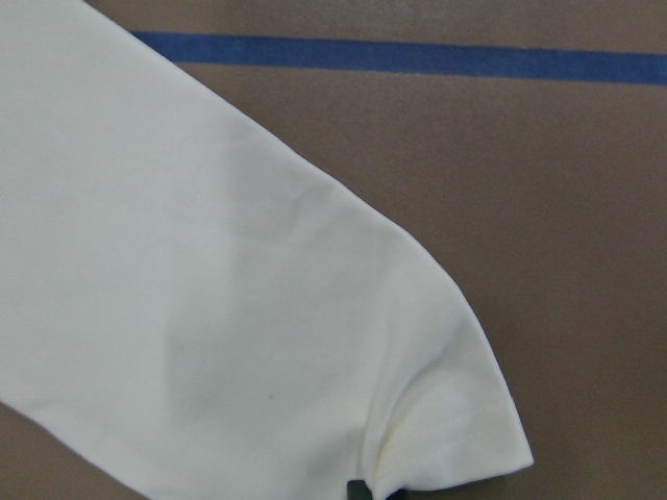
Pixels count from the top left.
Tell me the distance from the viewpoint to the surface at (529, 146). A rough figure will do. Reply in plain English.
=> The camera is separated from the surface at (529, 146) by 16 cm.
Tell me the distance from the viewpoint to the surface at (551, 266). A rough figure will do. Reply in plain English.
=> The camera is separated from the surface at (551, 266) by 16 cm.
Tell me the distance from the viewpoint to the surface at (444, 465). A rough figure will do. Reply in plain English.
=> The camera is separated from the surface at (444, 465) by 15 cm.
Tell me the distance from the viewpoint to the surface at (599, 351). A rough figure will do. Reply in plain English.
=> The camera is separated from the surface at (599, 351) by 16 cm.
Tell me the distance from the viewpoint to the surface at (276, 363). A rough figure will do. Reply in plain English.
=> The camera is separated from the surface at (276, 363) by 16 cm.
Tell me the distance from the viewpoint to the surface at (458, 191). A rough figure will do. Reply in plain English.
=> The camera is separated from the surface at (458, 191) by 16 cm.
